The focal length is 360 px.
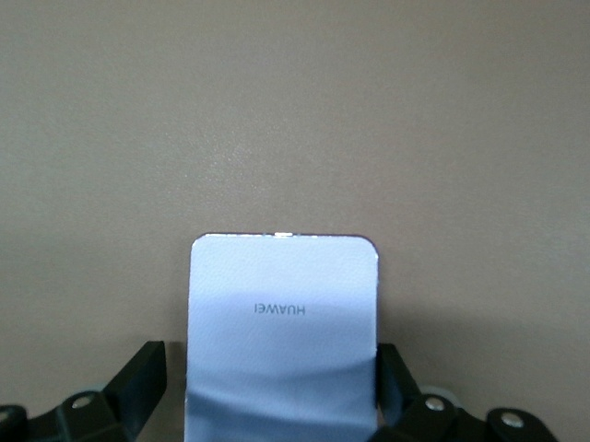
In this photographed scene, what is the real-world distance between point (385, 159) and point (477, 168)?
0.041 m

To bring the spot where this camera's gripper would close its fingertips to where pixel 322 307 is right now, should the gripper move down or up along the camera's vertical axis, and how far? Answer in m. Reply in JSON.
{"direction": "up", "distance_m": 0.027}

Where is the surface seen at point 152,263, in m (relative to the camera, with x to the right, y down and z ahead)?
(-0.065, 0.019, 0.159)

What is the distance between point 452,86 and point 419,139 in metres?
0.029

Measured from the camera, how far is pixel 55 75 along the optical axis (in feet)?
0.556

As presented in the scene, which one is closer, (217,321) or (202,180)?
(217,321)

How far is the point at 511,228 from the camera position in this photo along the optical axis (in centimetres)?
15.4

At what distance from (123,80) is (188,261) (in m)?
0.092

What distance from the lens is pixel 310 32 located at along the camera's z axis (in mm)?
166

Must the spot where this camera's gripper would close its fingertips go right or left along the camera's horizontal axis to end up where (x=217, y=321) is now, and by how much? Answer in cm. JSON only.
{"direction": "left", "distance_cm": 2.1}

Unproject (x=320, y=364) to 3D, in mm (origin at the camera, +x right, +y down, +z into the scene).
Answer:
(9, 54, 136)

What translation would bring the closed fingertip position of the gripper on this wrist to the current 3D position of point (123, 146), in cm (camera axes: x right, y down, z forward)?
(-7.0, -9.5, 0.1)

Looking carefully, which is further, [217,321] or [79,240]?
[79,240]

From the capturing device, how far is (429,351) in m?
0.151

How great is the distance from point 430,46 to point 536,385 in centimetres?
15.5

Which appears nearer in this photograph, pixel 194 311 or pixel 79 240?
pixel 194 311

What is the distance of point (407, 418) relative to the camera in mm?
98

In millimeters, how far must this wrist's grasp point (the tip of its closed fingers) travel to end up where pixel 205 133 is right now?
105

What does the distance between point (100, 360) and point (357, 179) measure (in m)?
0.139

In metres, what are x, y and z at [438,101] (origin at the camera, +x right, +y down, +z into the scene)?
(0.064, -0.055, 0.161)

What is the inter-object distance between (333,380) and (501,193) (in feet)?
0.353

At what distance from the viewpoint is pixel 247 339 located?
0.139 metres

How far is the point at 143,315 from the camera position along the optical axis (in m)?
0.157

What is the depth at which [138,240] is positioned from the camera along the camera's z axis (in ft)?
0.526

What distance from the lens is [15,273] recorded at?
161mm
